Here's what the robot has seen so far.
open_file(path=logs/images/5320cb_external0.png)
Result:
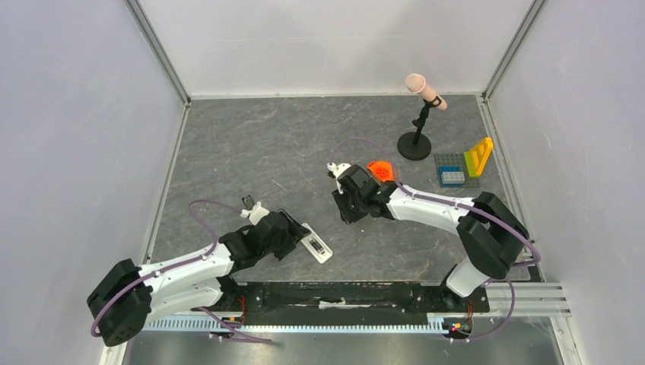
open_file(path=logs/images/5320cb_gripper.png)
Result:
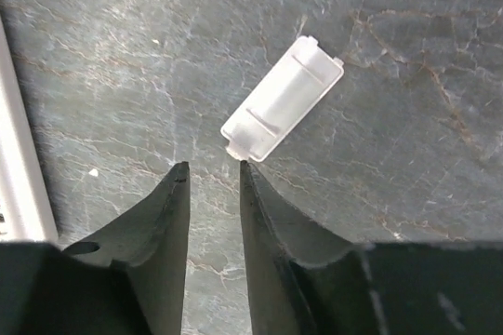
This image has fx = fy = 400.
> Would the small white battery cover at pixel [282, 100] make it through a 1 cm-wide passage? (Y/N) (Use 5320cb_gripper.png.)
N.
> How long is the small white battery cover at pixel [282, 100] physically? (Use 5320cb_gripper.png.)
About 6 cm.
